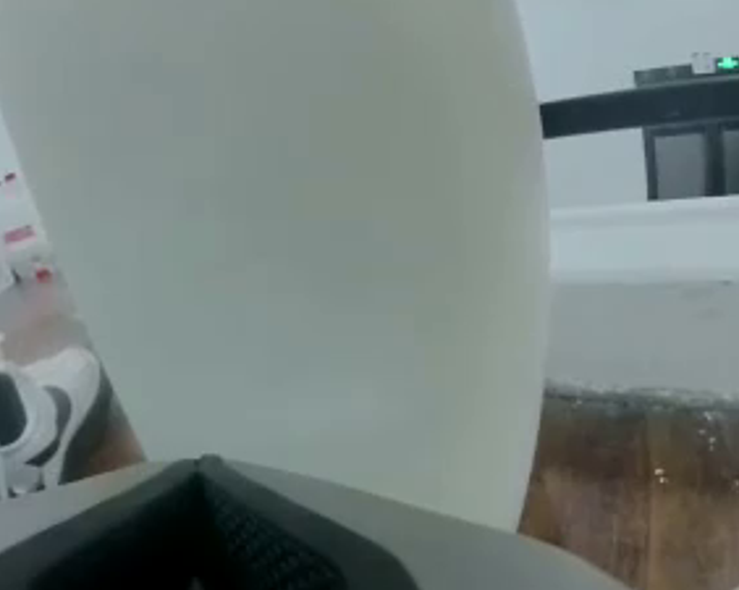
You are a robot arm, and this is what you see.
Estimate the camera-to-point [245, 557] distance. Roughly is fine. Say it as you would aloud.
Eight centimetres.
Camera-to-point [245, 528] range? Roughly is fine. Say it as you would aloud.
Eight centimetres.
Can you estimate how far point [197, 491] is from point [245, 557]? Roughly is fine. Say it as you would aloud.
Two centimetres.
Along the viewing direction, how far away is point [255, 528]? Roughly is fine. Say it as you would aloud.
Eight centimetres.
